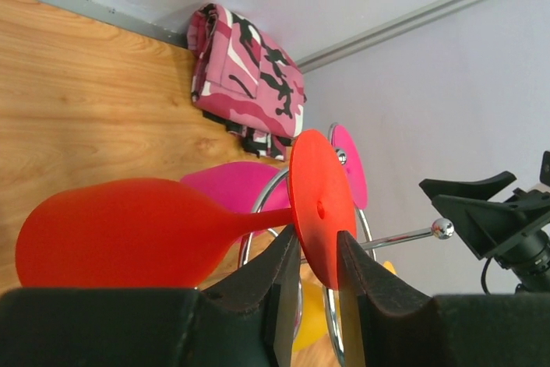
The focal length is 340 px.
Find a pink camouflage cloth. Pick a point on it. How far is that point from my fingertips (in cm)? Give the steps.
Where the fingertips would meet: pixel (316, 232), depth ≈ 14.9 cm
Pink camouflage cloth: pixel (247, 89), depth ≈ 53.1 cm
Ahead = object depth - fingertip depth = 53.1 - 14.9 = 38.2 cm
Right of the fingertips ≈ -11.2 cm
Down from the fingertips ≈ -17.9 cm
Total distance = √(ahead² + right² + down²) = √(38.2² + (-11.2)² + (-17.9)²) = 43.6 cm
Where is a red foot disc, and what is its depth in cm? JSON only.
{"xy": [320, 192], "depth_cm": 14.9}
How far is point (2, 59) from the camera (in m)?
0.28
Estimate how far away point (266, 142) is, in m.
0.63
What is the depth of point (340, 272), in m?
0.12
